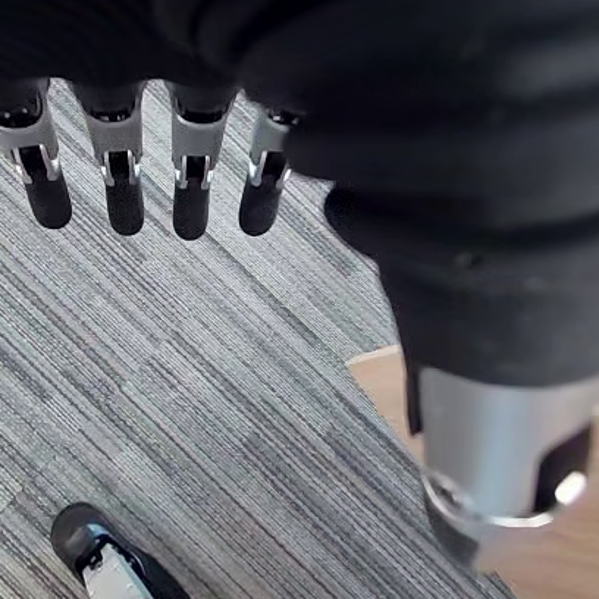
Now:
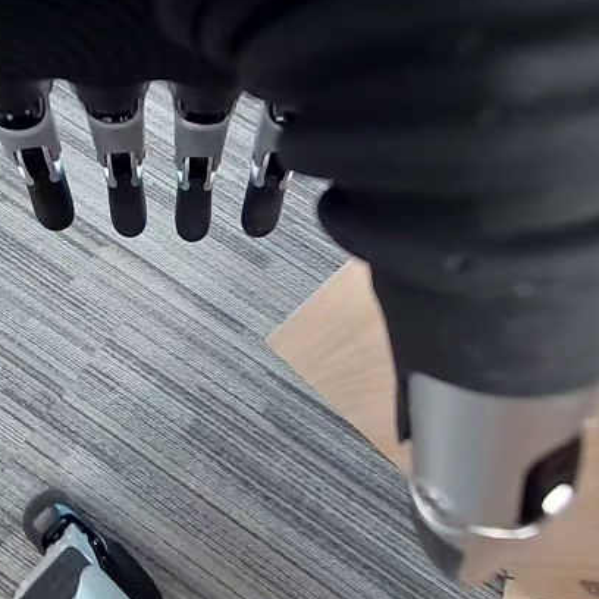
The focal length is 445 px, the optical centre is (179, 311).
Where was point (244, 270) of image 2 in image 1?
[326, 276]
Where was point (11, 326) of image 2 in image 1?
[76, 302]
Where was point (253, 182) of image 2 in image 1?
on the gripper
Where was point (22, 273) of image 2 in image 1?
[93, 246]
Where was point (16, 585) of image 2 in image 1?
[57, 578]
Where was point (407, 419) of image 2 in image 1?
on the gripper
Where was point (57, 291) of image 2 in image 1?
[128, 269]
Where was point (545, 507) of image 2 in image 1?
on the gripper
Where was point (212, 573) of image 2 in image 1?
[251, 595]
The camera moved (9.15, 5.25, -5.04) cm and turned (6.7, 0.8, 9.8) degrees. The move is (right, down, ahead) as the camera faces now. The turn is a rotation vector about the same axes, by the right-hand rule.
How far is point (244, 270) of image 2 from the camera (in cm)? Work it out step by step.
Same point in image 1: (326, 276)
Lens distortion: small
Without the rotation = (326, 276) rotated by (-6.7, -0.8, -9.8) degrees = (315, 304)
Shift in x = 315 − 244 = 71 px
Pixels from centre = 315 − 179 = 136 px
Depth = (focal length × move right − pixels from centre × move ahead) ÷ shift = (445 × 9.15 − 136 × (-5.04)) ÷ 71 = (4071.75 − (-685.44)) ÷ 71 = 4757.19 ÷ 71 = 67.0 cm
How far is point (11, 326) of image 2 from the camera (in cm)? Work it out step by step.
Same point in image 1: (76, 302)
Lens distortion: small
Without the rotation = (76, 302) rotated by (-6.7, -0.8, -9.8) degrees = (73, 372)
Shift in x = 73 − 11 = 62 px
Pixels from centre = 73 − 179 = -106 px
Depth = (focal length × move right − pixels from centre × move ahead) ÷ shift = (445 × 9.15 − (-106) × (-5.04)) ÷ 62 = (4071.75 − 534.24) ÷ 62 = 3537.51 ÷ 62 = 57.1 cm
